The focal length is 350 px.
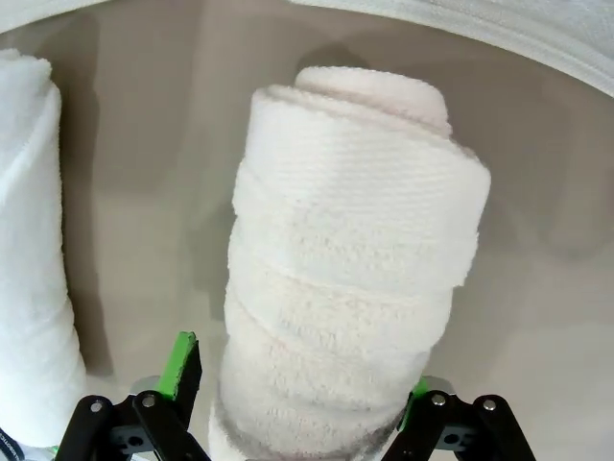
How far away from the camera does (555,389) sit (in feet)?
0.54

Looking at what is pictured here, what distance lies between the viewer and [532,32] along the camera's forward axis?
0.321 feet

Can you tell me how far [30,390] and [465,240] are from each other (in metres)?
0.21

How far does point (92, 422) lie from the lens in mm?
71

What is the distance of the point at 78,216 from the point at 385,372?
0.536ft

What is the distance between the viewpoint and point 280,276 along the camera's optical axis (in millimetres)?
80

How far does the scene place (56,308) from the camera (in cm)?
14.1

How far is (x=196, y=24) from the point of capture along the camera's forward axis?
11.4cm

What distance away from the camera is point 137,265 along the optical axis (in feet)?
0.53

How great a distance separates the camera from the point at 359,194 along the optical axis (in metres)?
0.07

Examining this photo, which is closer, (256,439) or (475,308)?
(256,439)

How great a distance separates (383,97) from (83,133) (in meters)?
0.14

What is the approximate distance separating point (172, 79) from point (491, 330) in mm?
185

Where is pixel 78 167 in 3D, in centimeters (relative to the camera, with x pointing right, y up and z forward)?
(-11.4, 3.5, 14.4)

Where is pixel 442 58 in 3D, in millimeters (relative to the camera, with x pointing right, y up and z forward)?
(49, 66, 109)

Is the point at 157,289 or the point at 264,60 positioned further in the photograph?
the point at 157,289

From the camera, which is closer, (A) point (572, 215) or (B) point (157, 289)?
(A) point (572, 215)

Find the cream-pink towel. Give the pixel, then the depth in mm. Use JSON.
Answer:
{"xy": [355, 260], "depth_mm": 75}
